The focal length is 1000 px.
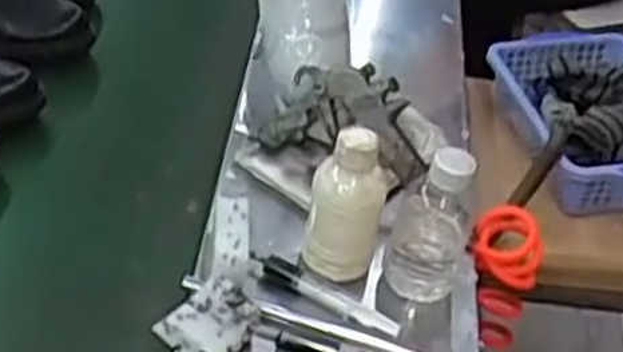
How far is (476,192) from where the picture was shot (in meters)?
1.117

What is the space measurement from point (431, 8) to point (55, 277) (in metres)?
0.622

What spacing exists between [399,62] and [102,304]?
1.783 feet

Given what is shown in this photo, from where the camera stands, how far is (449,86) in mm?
1214

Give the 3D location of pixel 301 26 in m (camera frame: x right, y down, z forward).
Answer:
(-0.009, -0.140, 0.937)

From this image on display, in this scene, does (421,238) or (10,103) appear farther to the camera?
(10,103)

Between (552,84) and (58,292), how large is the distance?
0.544 m

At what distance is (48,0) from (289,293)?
0.486 metres

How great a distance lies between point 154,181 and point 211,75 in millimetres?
206

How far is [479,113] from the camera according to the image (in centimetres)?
116.9

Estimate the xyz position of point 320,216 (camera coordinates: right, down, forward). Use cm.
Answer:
(0.6, 3.2, 80.2)

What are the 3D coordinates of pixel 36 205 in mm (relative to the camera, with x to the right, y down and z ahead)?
(-255, 28, 917)

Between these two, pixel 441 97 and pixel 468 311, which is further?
pixel 441 97

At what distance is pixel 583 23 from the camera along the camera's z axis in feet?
5.302

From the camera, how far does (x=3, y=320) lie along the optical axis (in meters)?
0.821

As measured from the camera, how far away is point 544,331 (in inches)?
57.57

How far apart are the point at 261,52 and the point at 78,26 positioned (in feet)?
0.705

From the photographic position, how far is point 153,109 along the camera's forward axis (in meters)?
1.008

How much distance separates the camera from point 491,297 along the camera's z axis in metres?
0.947

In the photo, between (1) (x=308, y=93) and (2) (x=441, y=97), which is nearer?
(1) (x=308, y=93)

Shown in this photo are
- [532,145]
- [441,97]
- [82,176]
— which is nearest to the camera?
[82,176]

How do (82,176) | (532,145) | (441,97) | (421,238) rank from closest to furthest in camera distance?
(421,238) < (82,176) < (532,145) < (441,97)

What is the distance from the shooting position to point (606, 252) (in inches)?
39.78
